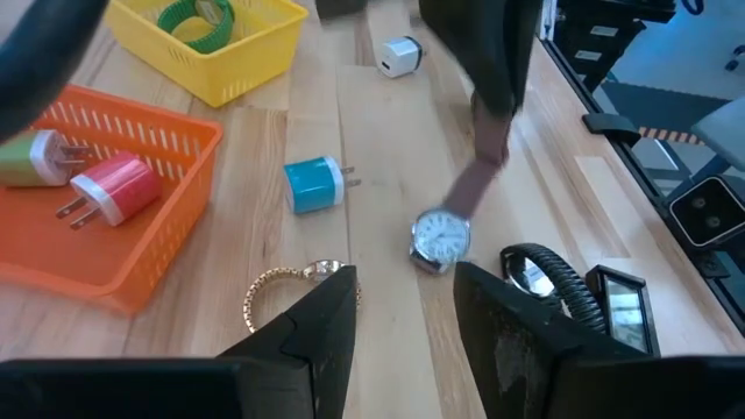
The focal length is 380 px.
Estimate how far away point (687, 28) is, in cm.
249.9
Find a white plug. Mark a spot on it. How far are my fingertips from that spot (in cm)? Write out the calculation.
Where the fingertips would meet: at (409, 278), depth ≈ 11.0 cm
White plug: at (402, 52), depth ≈ 36.1 cm
Forward = object depth - fingertip depth = 36.1 - 11.0 = 25.1 cm
Right of the fingertips ≈ 1.6 cm
Down from the fingertips ≈ -17.3 cm
Straight-line distance = sqrt(forward^2 + right^2 + down^2) = sqrt(25.1^2 + 1.6^2 + (-17.3)^2) = 30.5 cm
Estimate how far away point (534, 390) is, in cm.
6.4
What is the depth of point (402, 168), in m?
0.307
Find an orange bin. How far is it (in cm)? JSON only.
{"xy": [99, 263], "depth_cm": 21.4}
